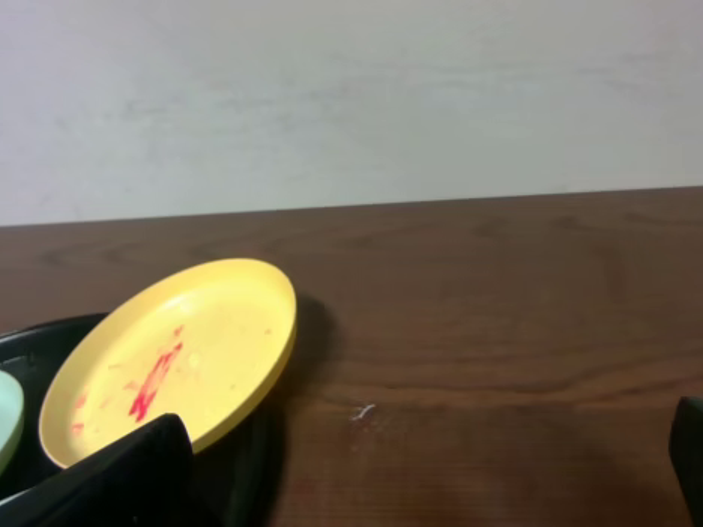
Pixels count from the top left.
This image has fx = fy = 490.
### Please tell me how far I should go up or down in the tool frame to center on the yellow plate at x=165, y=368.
Down: 14.6 centimetres.

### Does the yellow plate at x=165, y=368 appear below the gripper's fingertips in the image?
Nope.

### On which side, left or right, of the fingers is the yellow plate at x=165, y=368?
Left.

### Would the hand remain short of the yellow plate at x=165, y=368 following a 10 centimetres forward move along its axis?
Yep.

